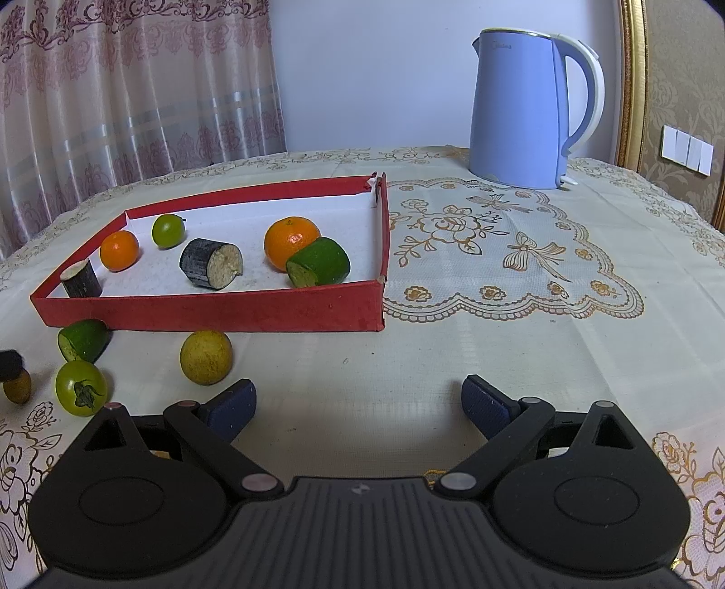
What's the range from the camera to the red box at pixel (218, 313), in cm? about 18.4 cm
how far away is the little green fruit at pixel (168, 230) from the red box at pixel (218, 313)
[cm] about 16.1 cm
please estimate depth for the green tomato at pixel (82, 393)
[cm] about 13.1 cm
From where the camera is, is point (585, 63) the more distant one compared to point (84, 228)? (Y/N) N
